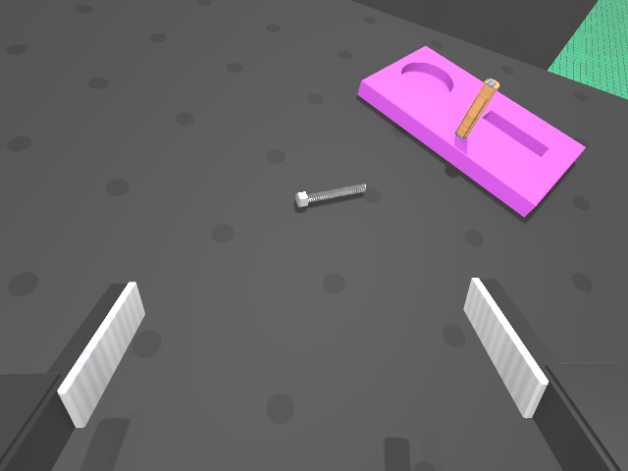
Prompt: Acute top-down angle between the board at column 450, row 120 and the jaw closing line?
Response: 46 degrees.

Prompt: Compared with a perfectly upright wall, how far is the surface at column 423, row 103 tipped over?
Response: 90 degrees.

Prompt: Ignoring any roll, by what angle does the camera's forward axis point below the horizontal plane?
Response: 57 degrees.

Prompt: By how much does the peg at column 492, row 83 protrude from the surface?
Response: 3 cm.

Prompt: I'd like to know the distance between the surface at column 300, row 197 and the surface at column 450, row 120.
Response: 10 cm.

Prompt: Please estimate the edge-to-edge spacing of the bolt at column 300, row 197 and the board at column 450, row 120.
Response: 5 cm.

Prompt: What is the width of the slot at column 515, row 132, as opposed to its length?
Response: 1 cm.

